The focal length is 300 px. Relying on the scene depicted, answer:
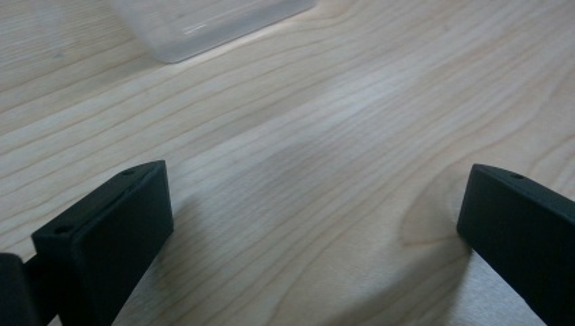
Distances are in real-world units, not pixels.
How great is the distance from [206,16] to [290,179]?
0.300ft

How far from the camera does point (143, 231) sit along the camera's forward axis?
0.234ft

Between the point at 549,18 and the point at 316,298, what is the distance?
16.8 cm

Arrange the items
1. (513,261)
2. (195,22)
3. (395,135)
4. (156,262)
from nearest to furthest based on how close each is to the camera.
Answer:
(513,261)
(156,262)
(395,135)
(195,22)

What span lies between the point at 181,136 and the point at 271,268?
59 mm

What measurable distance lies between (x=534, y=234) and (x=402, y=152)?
5.1cm

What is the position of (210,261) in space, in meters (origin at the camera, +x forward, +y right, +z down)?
(0.093, -0.024, 0.031)

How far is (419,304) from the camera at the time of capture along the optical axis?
0.09 metres

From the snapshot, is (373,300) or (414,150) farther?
(414,150)

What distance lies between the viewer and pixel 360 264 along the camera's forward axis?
0.09m

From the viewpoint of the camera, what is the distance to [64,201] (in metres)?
0.10

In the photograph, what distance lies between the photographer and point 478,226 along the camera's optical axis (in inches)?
3.10

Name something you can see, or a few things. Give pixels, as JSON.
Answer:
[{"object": "clear plastic container", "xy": [204, 23]}]

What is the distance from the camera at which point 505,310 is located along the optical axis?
87mm

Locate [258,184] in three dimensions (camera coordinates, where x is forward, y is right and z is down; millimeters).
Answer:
(104, -10, 7)

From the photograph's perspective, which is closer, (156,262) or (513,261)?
(513,261)

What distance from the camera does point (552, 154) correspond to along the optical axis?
0.11m

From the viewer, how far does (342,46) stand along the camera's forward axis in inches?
5.17
